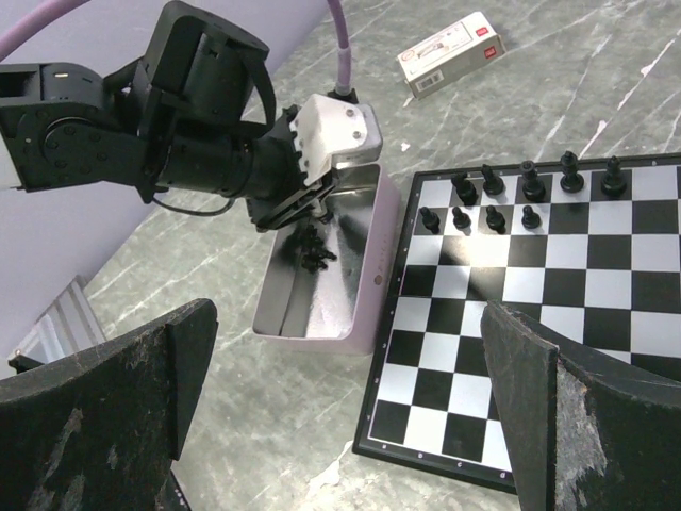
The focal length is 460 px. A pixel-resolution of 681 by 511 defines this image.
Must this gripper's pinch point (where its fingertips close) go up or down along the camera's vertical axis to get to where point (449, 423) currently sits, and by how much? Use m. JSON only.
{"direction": "down", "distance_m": 0.114}

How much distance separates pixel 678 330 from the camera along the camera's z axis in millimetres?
309

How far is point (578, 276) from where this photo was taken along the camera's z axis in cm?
35.9

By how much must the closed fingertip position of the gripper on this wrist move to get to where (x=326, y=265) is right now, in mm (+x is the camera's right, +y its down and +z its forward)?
(-18, -7, 361)

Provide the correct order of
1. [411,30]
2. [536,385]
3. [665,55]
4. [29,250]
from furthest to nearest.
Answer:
1. [29,250]
2. [411,30]
3. [665,55]
4. [536,385]

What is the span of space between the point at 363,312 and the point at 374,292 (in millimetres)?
26

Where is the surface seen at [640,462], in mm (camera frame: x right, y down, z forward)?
(41, 28, 61)

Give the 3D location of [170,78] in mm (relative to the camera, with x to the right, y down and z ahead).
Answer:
(-111, -116, 308)

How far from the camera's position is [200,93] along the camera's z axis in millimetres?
316

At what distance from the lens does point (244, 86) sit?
328 millimetres

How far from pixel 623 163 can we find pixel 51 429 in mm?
436

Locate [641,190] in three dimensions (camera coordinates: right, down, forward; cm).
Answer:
(24.8, -5.4, 36.5)

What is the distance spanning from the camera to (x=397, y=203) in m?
0.487

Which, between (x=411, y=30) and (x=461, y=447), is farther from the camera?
(x=411, y=30)

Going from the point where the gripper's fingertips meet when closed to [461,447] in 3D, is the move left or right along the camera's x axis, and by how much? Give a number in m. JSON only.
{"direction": "right", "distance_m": 0.089}

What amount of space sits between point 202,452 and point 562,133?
0.485 meters

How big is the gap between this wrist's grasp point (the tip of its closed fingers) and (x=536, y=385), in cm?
6.6

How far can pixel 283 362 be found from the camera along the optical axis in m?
0.483

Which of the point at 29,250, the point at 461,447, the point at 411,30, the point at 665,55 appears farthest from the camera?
the point at 29,250

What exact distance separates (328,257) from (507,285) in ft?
0.659

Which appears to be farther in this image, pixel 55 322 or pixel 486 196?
pixel 55 322

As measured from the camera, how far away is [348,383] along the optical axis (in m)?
0.435

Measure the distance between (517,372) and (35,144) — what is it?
30.4 cm

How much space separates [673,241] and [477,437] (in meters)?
0.211

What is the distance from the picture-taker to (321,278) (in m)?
0.506

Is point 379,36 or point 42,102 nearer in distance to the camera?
point 42,102

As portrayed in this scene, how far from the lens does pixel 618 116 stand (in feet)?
1.383
